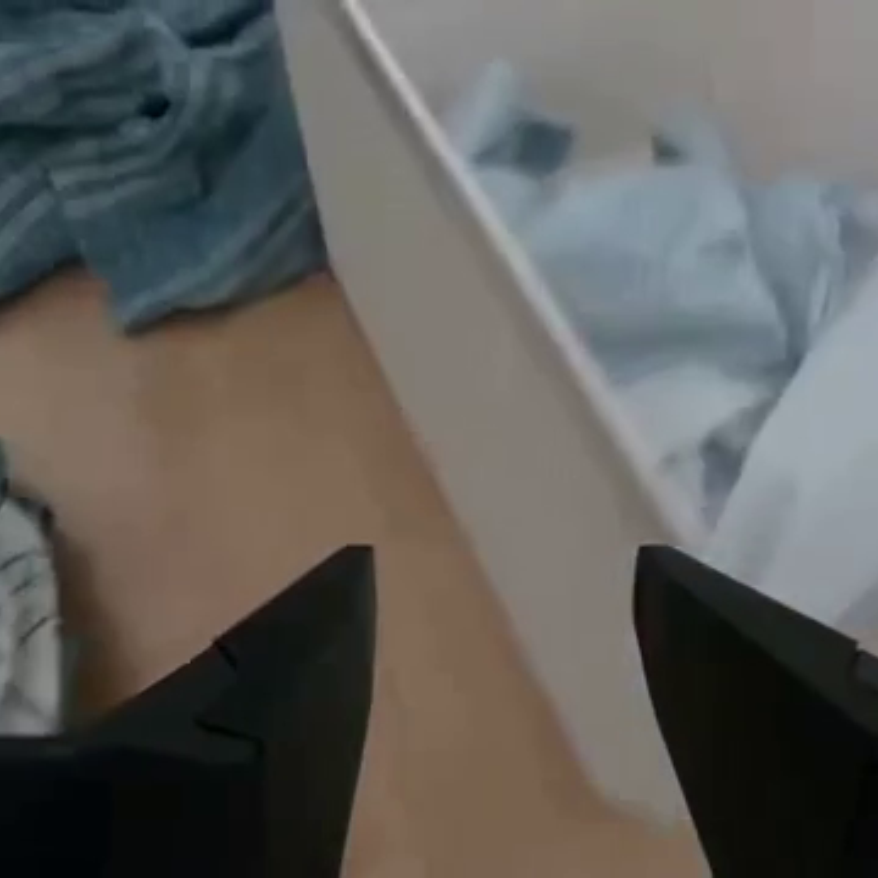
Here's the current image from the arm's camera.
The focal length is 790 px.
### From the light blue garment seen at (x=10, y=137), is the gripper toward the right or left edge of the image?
Right.

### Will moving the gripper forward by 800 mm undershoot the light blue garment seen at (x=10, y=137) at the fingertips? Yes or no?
No.

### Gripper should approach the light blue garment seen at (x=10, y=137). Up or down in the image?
Up.

